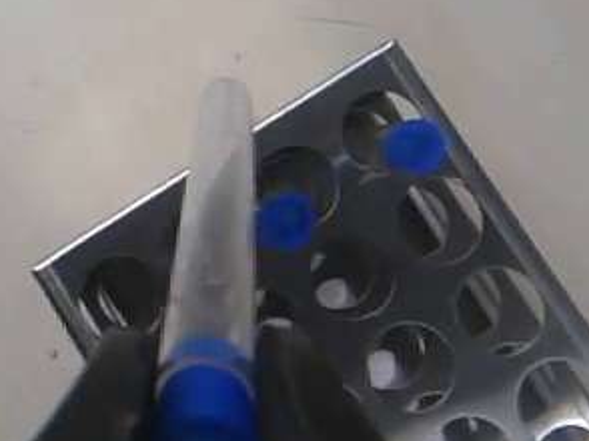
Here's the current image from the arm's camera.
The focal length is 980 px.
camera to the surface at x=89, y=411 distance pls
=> Close to 0.094 m.
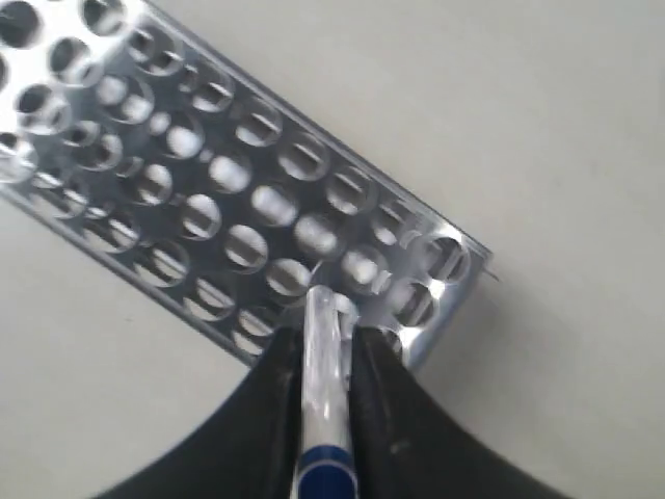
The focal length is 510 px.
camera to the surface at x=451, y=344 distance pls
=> Close to 0.328 m.
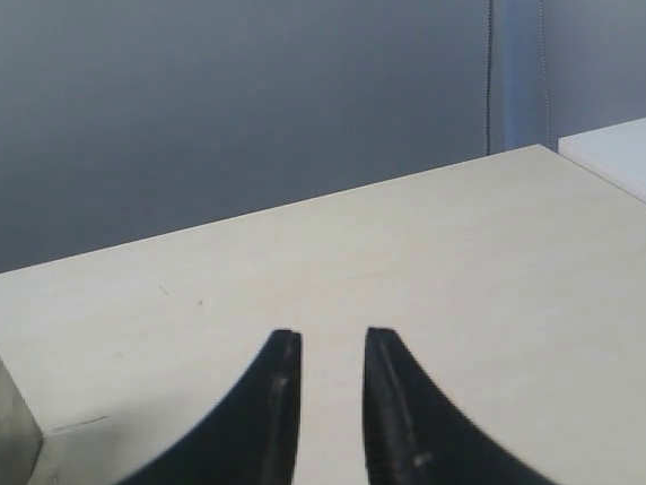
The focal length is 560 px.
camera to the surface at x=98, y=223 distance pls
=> Close to 0.868 m.
